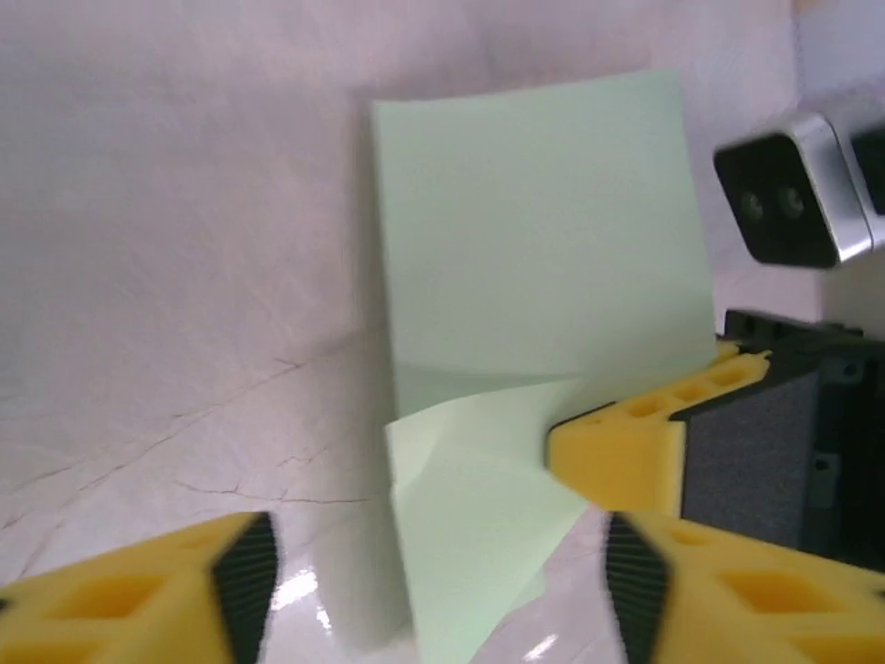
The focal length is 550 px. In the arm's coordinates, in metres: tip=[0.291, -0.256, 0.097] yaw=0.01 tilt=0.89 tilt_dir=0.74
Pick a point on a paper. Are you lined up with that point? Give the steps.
Paper: pixel (539, 235)
Spot straight below the gripper: (241, 480)
Error right in the picture: about 0.080 m
Error up in the picture: about 0.075 m
Picture right, in the arm's axes = (cos(yaw), sin(yaw)) = (cos(0.01), sin(0.01)) = (1.000, 0.010)
Picture up, in the arm's axes = (-sin(yaw), cos(yaw)) = (-0.010, 1.000)
Move = error right * picture right + error up * picture up = 0.080 * (1.000, 0.010) + 0.075 * (-0.010, 1.000) = (0.079, 0.076) m
Goal = tip + move = (0.291, -0.256) + (0.079, 0.076) = (0.370, -0.180) m
Length of the move = sqrt(0.079^2 + 0.076^2) = 0.110 m
Lined up (within 0.02 m)? 0.110 >= 0.02, so no
